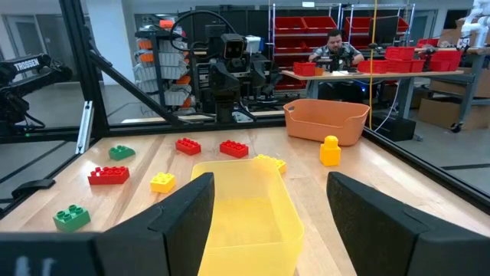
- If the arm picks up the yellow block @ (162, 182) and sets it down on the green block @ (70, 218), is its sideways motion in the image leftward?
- yes
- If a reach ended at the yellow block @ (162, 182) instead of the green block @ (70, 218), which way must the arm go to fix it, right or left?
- left
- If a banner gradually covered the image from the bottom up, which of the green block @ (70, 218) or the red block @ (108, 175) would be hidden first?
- the green block
